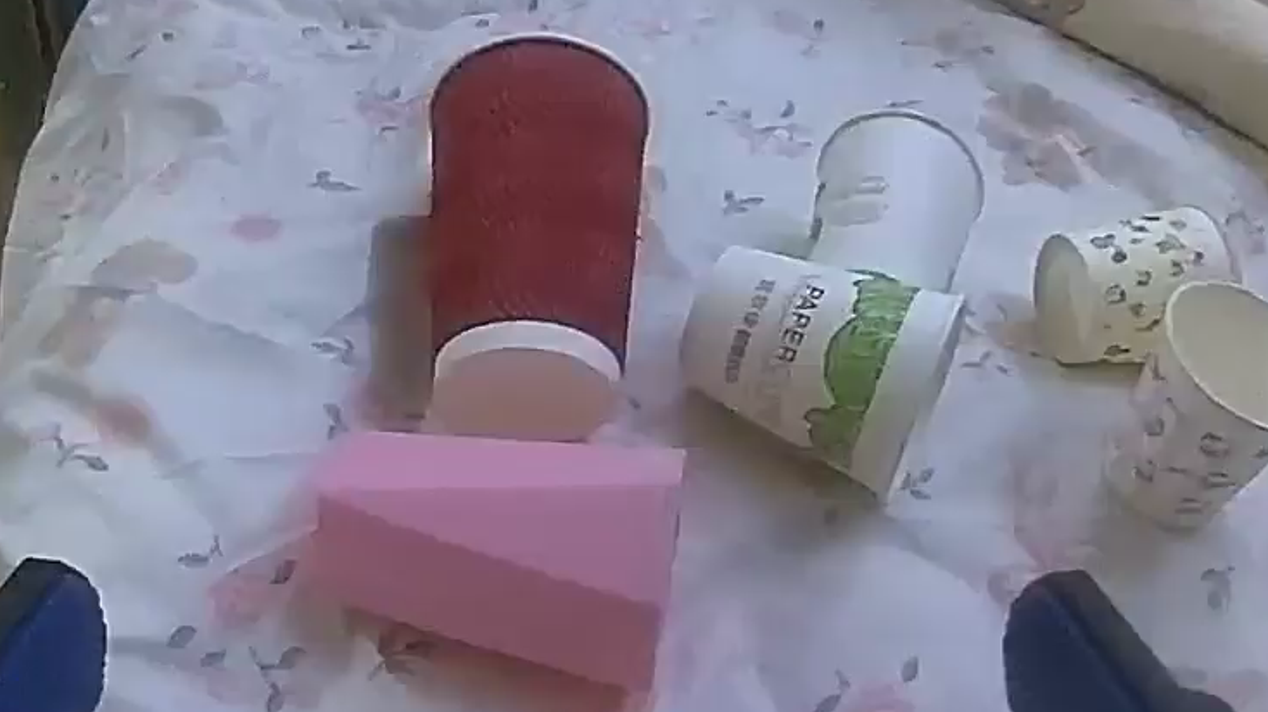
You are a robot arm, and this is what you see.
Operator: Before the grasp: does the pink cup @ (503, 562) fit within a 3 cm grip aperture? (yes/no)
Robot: no
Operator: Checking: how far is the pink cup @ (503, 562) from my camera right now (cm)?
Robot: 26.2 cm
